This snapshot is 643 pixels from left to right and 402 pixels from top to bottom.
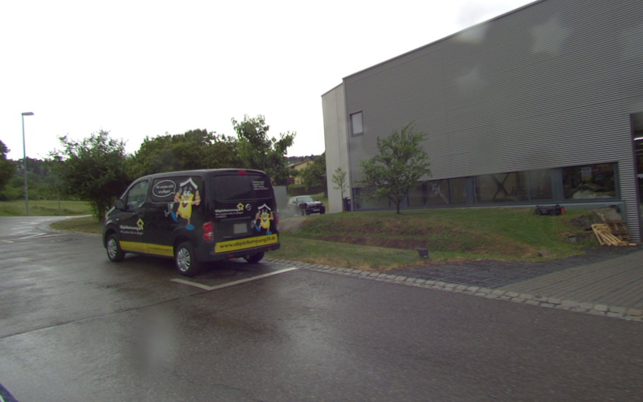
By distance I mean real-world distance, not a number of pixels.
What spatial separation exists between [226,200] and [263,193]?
0.85m

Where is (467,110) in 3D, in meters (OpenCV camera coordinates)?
(6.85, -4.14, 19.41)

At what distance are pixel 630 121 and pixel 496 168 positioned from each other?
5.21 m

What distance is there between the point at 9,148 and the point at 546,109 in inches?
1664

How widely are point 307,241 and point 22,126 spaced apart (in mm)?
32388

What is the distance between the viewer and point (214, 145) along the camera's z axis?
13.6 metres

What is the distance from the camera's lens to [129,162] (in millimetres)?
16940

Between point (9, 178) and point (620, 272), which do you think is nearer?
point (620, 272)

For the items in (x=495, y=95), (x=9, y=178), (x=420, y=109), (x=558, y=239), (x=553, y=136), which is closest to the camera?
(x=558, y=239)

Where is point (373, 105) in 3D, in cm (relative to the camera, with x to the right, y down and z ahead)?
(300, -537, 2403)

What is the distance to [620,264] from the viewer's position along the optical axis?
8.53 meters

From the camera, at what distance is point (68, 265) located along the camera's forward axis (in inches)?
342

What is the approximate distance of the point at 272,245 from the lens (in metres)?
7.83

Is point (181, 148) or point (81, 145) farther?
point (81, 145)

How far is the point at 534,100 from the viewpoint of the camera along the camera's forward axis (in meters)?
17.1

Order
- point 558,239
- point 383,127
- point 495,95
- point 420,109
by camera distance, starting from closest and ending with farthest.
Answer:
point 558,239
point 495,95
point 420,109
point 383,127

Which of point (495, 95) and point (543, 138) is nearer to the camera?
point (543, 138)

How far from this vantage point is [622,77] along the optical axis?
1463 centimetres

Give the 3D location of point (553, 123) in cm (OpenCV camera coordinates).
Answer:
(933, -303, 1657)

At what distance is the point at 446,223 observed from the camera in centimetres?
1496

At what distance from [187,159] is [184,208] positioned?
6270 millimetres

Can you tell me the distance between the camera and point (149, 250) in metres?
8.12

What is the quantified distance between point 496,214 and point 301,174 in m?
8.17
